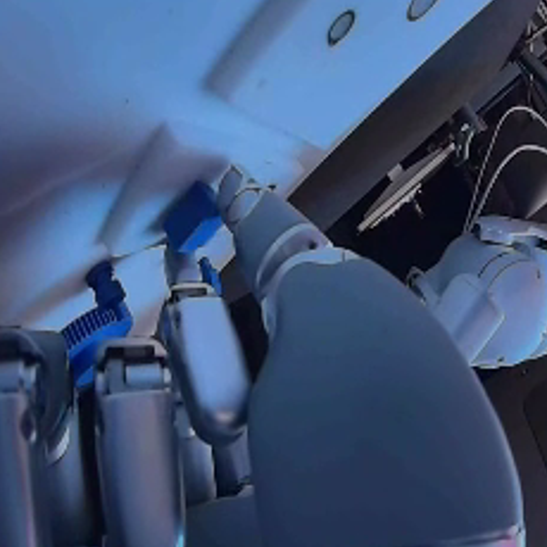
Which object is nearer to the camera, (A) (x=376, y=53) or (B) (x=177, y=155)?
(B) (x=177, y=155)

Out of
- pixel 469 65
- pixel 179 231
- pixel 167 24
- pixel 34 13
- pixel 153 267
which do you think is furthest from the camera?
pixel 469 65

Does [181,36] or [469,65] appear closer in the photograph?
[181,36]

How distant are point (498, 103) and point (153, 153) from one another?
1.461 meters

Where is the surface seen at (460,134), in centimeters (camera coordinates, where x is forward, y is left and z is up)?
(119.5, -79.1, 48.5)

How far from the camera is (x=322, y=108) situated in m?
0.142

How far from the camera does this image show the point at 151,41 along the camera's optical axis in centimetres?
6.8

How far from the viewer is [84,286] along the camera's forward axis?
13.6cm

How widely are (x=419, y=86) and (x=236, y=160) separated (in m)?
0.214

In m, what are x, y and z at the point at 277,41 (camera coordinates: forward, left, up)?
(0.086, -0.001, 0.055)

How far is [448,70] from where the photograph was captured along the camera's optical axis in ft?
0.877

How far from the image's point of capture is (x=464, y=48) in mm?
245

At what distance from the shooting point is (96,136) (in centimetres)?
7.8

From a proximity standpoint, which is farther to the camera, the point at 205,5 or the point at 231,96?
the point at 231,96

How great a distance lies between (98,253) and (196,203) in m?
0.046

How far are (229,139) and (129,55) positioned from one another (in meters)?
0.056

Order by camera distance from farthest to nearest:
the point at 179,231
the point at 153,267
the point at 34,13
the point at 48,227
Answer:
the point at 153,267
the point at 179,231
the point at 48,227
the point at 34,13

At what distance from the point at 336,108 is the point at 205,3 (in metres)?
0.097

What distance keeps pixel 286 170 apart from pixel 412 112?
0.726ft

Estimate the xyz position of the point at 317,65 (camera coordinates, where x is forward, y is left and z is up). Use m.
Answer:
(0.109, -0.016, 0.062)

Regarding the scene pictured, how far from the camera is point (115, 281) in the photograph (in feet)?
0.441

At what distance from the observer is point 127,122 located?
0.272 feet

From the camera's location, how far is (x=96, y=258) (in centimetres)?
12.6
